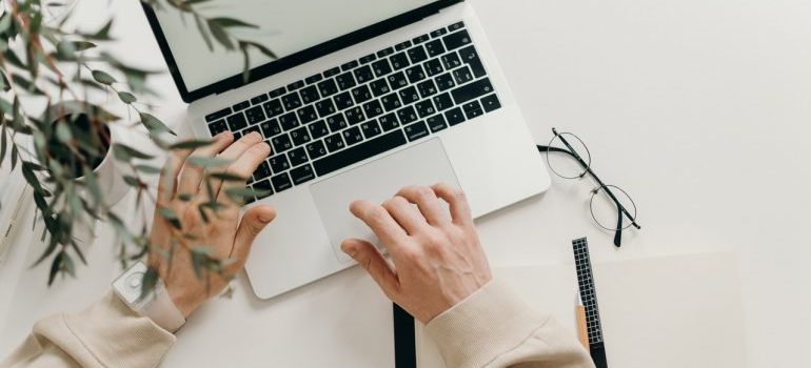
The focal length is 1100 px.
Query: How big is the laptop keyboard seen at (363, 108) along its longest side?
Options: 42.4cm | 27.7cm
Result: 27.7cm
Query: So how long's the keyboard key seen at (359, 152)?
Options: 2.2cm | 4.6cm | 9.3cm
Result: 9.3cm
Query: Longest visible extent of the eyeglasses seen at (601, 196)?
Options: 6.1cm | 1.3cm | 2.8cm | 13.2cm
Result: 13.2cm
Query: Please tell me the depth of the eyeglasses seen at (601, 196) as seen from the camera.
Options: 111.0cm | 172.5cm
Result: 111.0cm
